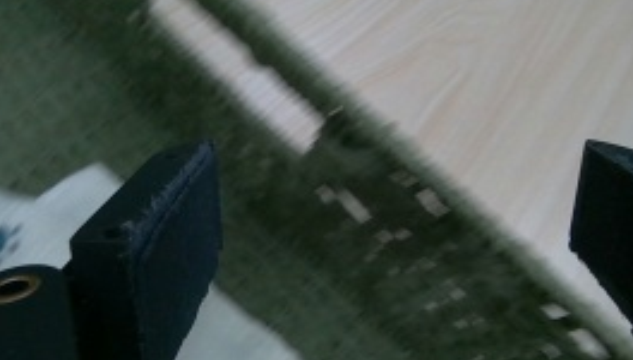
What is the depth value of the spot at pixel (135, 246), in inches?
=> 2.7
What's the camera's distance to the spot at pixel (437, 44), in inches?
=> 13.2
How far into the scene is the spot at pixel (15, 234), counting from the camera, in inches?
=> 7.8
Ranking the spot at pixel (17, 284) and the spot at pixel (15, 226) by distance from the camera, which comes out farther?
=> spot at pixel (15, 226)
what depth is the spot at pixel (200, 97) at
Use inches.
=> 8.3
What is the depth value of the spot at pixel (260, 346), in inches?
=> 8.7
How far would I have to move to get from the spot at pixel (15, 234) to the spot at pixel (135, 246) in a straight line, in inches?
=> 6.1
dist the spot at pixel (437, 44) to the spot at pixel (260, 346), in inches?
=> 8.7
